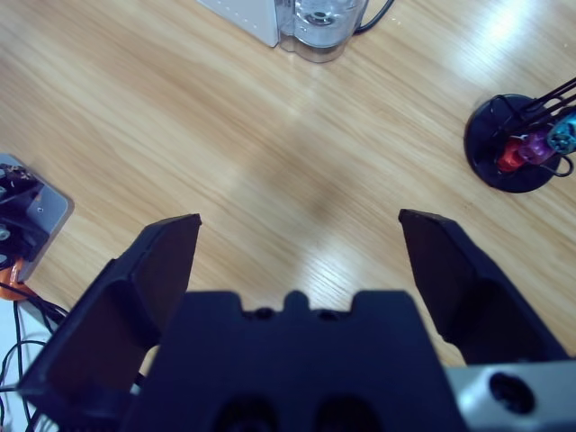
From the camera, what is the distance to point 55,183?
0.30 metres

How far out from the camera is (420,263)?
0.335 ft

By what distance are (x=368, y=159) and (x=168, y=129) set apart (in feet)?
0.74

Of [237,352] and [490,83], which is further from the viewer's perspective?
[490,83]

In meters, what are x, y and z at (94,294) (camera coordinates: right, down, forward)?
(-0.049, 0.016, 0.065)

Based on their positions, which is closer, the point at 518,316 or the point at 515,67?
the point at 518,316

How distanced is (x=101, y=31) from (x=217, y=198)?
9.49 inches

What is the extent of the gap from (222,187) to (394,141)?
0.20 metres

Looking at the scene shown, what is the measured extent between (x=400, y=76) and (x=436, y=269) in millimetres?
290

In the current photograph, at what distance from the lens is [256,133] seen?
300 mm

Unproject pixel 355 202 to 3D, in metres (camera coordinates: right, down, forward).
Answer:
(0.066, -0.029, 0.298)

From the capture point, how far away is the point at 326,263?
0.30m

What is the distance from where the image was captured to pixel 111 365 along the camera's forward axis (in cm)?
6.7

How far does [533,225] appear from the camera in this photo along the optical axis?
298 millimetres

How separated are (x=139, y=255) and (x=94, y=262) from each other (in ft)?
0.93

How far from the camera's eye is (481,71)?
30.2cm

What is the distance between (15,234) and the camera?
0.890 feet

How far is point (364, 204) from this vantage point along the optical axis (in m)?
0.30

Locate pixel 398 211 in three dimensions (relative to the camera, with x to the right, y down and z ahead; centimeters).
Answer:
(11.5, -2.0, 29.8)

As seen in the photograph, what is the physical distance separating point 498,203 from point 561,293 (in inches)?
5.00
